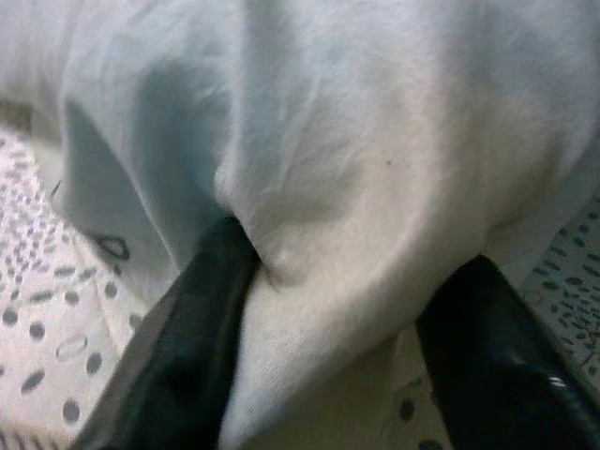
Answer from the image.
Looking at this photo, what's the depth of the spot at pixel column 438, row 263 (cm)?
About 6.0 cm
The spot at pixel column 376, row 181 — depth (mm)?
About 61 mm
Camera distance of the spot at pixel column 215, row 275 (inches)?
About 2.8 in
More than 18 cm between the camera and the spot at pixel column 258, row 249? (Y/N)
N
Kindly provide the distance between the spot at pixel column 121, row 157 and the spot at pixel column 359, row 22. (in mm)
About 55 mm
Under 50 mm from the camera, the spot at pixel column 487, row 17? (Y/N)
N
